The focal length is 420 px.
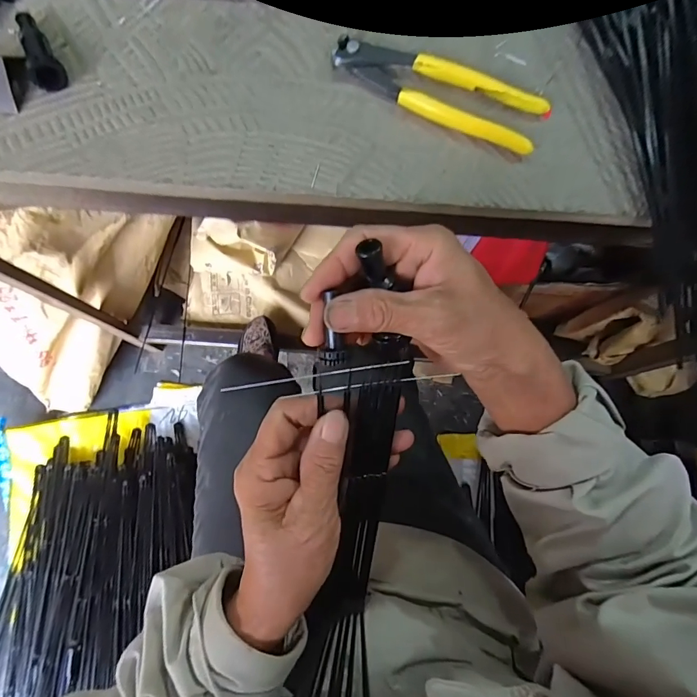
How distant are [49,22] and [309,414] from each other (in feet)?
1.25

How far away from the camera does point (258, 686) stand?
0.22 meters

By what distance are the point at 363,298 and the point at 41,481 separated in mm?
1131

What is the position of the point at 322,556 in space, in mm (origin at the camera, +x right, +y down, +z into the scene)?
(-13, 103, 207)

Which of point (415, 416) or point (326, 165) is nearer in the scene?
point (326, 165)

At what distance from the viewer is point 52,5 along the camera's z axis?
1.111 feet

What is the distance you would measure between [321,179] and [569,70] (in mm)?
221

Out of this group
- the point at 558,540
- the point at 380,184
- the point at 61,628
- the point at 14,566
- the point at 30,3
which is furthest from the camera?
the point at 14,566

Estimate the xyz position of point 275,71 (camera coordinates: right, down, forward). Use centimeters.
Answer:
(-5.7, -21.6, 32.8)

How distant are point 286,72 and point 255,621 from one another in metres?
0.37

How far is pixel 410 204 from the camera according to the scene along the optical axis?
30.4 centimetres

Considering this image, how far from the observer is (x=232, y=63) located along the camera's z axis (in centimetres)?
33.0

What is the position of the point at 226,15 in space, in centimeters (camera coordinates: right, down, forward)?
(-9.9, -27.0, 34.0)

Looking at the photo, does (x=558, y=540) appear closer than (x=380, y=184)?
Yes

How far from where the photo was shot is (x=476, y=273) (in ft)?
0.68

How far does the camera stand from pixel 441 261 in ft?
0.68

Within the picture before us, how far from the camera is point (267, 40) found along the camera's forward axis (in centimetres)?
33.4

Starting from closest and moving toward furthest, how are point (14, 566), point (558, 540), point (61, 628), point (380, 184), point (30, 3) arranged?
point (558, 540) → point (380, 184) → point (30, 3) → point (61, 628) → point (14, 566)

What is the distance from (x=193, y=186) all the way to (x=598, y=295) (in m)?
0.92

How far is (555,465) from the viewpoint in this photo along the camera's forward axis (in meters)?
0.24

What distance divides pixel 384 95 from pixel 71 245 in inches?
24.01

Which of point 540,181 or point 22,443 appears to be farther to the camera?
point 22,443

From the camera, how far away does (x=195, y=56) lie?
329 mm
